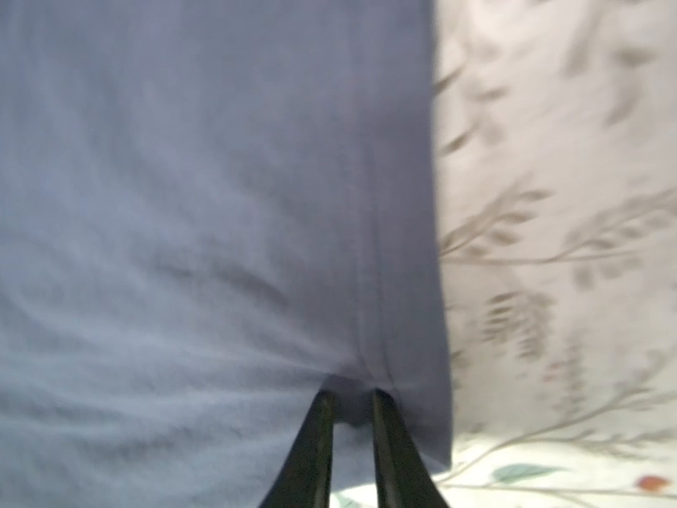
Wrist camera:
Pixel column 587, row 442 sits 3.3 inches from the camera.
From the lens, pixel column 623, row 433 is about 3.2 inches away.
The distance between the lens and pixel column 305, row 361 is 3.8 inches.
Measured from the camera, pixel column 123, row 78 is 3.0 inches away.
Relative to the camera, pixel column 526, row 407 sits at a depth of 3.4 inches.
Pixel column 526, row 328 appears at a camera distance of 3.1 inches.
